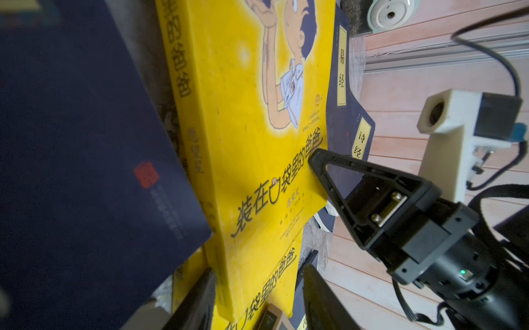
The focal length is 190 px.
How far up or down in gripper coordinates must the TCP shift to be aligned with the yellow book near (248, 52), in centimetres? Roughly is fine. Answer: Up 9 cm
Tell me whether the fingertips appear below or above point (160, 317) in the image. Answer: Above
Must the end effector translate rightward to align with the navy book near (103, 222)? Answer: No
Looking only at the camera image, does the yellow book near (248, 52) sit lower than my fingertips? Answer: No
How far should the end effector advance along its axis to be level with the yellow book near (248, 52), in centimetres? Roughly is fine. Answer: About 3 cm
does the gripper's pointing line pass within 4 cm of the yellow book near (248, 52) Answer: No
